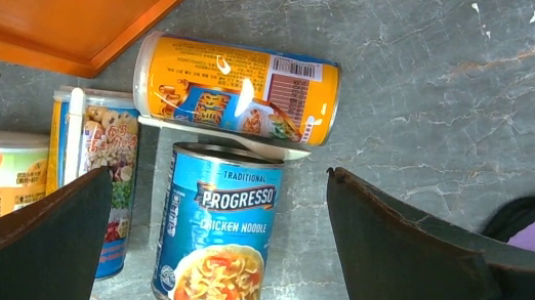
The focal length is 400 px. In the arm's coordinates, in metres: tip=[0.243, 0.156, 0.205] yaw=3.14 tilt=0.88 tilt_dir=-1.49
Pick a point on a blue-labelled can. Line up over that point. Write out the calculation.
Blue-labelled can: pixel (110, 135)
Where the gripper would land: (234, 160)
Gap right in the picture ≈ -0.093 m
Gap up in the picture ≈ 0.016 m
Picture right, in the arm's axes = (cos(yaw), sin(yaw)) = (cos(3.14), sin(3.14)) = (-1.000, 0.002)
Picture up, in the arm's axes = (-sin(yaw), cos(yaw)) = (-0.002, -1.000)
Move = gap right × picture right + gap up × picture up = -0.093 × (-1.000, 0.002) + 0.016 × (-0.002, -1.000) = (0.093, -0.016) m
New position = tip + move = (0.243, 0.156) + (0.093, -0.016) = (0.336, 0.140) m
Length of the move = √(0.093² + (-0.016)²) = 0.094 m
Lined up to begin with (within 0.02 m)? 0.094 ≥ 0.02, so no
